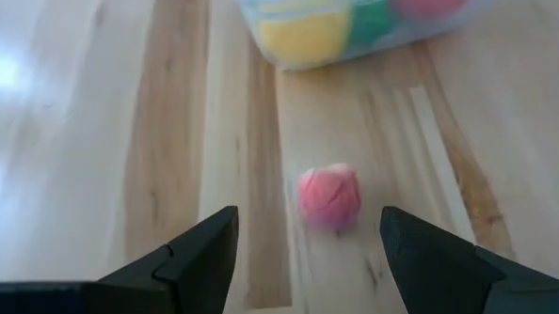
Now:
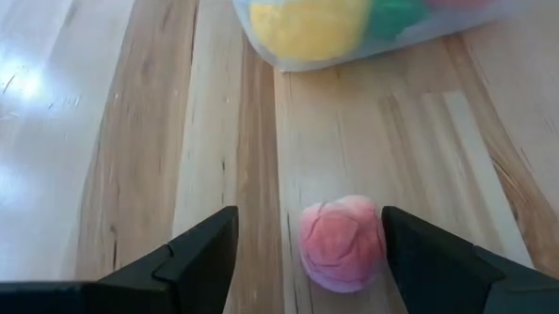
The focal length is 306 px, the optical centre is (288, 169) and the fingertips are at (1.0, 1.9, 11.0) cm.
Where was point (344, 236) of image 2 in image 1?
[331, 189]
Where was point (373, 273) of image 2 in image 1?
[352, 214]
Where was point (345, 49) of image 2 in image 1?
[333, 53]
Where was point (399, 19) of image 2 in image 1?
[375, 29]
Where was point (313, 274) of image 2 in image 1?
[309, 217]
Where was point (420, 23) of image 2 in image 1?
[392, 32]
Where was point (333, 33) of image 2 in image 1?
[324, 41]
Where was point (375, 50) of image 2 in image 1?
[357, 53]
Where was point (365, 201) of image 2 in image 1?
[347, 166]
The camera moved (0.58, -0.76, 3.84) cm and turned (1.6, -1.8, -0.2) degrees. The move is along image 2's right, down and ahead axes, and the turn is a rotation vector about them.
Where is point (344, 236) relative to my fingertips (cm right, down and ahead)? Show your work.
In image 1: (331, 189)
Lens distortion: small
Corrected for the turn = (331, 189) rotated by (-1.6, 1.8, 0.2) degrees = (341, 198)
Shift in y = 198 − 236 = -38 px
Pixels from centre = 198 − 169 = 29 px
Depth = (focal length × move down − pixels from centre × move ahead) ÷ shift = (306 × (-0.76) − 29 × 3.84) ÷ (-38) = (-232.56 − 111.36) ÷ (-38) = -343.92 ÷ (-38) = 9.1 cm
Right of the camera = (x − centre x) × depth ÷ focal length = (344 − 288) × 9.1 ÷ 306 = 1.7 cm
Down from the camera = (y − centre y) × depth ÷ focal length = (236 − 169) × 9.1 ÷ 306 = 2.0 cm
Offset = (right, down, depth) − fingertips = (1.7, 2.0, 9.1) − (1.0, 1.9, 11.0) = (0.7, 0.1, -1.9) cm
Between the fingers? yes
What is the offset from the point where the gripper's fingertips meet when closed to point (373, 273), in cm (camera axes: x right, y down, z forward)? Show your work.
In image 1: (352, 214)
Lens distortion: small
Corrected for the turn = (352, 214) rotated by (-1.6, 1.8, 0.2) degrees = (362, 223)
Shift in y = 223 − 273 = -50 px
Pixels from centre = 223 − 169 = 54 px
Depth = (focal length × move down − pixels from centre × move ahead) ÷ shift = (306 × (-0.76) − 54 × 3.84) ÷ (-50) = (-232.56 − 207.36) ÷ (-50) = -439.92 ÷ (-50) = 8.8 cm
Right of the camera = (x − centre x) × depth ÷ focal length = (373 − 288) × 8.8 ÷ 306 = 2.4 cm
Down from the camera = (y − centre y) × depth ÷ focal length = (273 − 169) × 8.8 ÷ 306 = 3.0 cm
Offset = (right, down, depth) − fingertips = (2.4, 3.0, 8.8) − (1.0, 1.9, 11.0) = (1.4, 1.1, -2.2) cm
Between the fingers? yes
